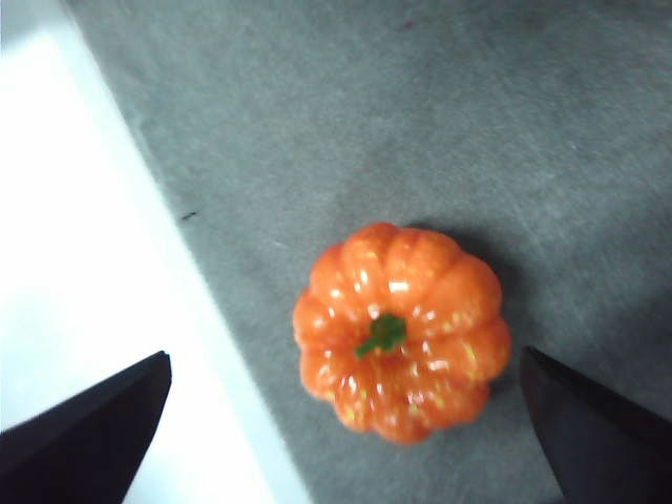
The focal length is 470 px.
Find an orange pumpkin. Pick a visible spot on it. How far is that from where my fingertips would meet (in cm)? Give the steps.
Where the fingertips would meet: at (348, 364), depth ≈ 12.3 cm
Orange pumpkin: at (402, 336), depth ≈ 16.3 cm
Forward = object depth - fingertip depth = 16.3 - 12.3 = 4.0 cm
Right of the fingertips ≈ 1.9 cm
Down from the fingertips ≈ 0.0 cm
Total distance = √(forward² + right² + down²) = √(4.0² + 1.9² + 0.0²) = 4.4 cm
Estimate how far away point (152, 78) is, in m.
0.246
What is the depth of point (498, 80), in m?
0.205
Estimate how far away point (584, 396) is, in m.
0.093
